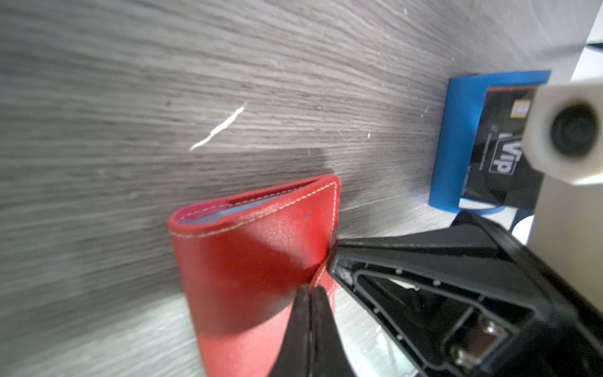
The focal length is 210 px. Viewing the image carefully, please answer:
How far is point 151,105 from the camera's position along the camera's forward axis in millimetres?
64

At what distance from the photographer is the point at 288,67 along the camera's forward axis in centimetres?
8.4

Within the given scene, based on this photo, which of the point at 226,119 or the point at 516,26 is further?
the point at 516,26

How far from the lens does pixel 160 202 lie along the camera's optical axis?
73mm

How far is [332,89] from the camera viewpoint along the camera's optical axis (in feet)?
0.324

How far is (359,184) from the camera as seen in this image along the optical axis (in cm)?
13.1

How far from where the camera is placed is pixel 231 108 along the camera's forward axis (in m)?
0.077

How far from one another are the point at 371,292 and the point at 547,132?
9.7 cm

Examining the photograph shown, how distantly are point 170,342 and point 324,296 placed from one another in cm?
6.9

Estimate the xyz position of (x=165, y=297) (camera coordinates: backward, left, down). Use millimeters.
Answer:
(-83, 56, 42)

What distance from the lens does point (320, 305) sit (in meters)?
0.078

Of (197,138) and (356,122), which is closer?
(197,138)

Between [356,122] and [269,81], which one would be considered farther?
[356,122]

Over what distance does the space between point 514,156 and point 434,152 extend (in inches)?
2.07

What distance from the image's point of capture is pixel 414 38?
12.1 centimetres

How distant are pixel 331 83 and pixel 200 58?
0.181 feet

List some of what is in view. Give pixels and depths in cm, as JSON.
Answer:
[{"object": "dark credit card", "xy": [500, 153], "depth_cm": 16.1}, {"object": "blue rack", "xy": [457, 143], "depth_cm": 16.8}]

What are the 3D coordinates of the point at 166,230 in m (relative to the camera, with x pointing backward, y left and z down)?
(-0.076, 0.051, 0.016)
